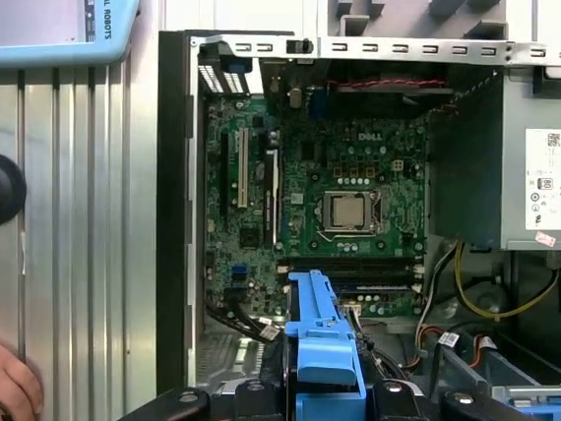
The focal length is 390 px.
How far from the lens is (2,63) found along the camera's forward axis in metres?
0.420

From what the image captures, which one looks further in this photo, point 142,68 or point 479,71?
point 142,68

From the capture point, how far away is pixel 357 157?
432mm

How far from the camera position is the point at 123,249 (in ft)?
1.485

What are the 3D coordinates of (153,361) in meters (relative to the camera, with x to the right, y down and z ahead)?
(-0.148, 0.175, 0.456)

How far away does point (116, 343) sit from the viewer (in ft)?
1.495

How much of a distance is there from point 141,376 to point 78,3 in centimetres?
41.8

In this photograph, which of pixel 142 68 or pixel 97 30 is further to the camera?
pixel 142 68

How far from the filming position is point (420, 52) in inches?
10.82

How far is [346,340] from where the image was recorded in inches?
5.31

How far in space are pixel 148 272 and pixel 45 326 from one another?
0.437 feet

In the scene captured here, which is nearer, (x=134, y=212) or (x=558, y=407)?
(x=558, y=407)

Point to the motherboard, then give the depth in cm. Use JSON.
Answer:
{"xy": [342, 203], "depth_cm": 42.8}

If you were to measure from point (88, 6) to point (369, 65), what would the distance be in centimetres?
31.7

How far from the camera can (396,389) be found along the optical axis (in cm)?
10.9

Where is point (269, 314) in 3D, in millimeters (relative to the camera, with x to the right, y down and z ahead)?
(-12, 115, 433)

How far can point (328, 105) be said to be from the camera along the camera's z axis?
354 millimetres

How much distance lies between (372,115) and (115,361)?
39.6cm

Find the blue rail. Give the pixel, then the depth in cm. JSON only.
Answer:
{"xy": [324, 351], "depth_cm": 12.5}
